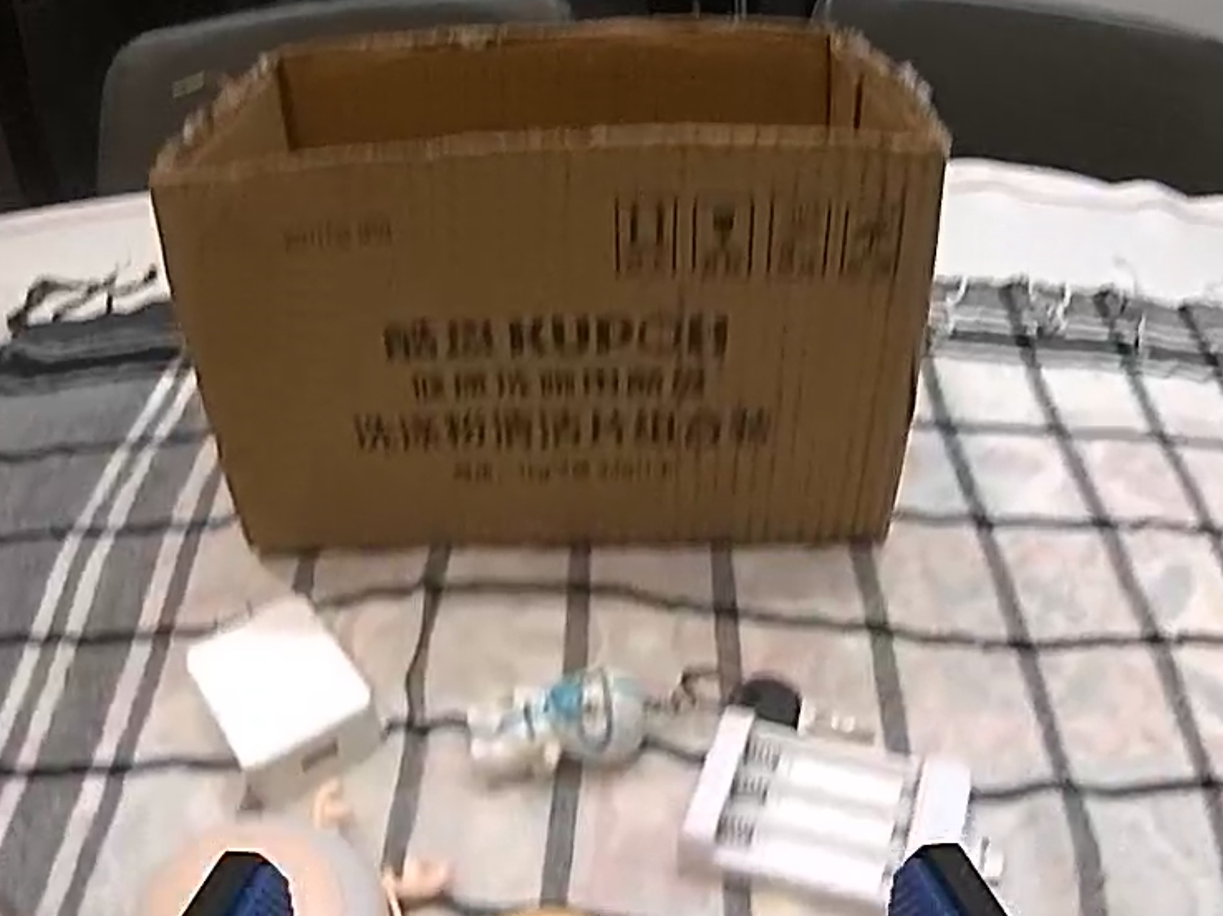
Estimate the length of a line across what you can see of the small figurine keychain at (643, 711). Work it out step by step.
Actual size ≈ 10.0 cm
Edge pixels: (469, 735), (797, 690)
Size in the image = √((797 − 469)² + (735 − 690)²) = 331 px
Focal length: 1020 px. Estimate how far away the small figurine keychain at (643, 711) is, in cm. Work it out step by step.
Distance = focal length × actual size ÷ size in the image = 1020 × 10.0 ÷ 331 = 30.8 cm
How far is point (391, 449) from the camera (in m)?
0.33
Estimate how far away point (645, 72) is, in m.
0.37
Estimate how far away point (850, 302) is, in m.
0.28
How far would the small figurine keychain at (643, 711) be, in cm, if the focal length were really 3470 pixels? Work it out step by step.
Distance = focal length × actual size ÷ size in the image = 3470 × 10.0 ÷ 331 = 104.8 cm
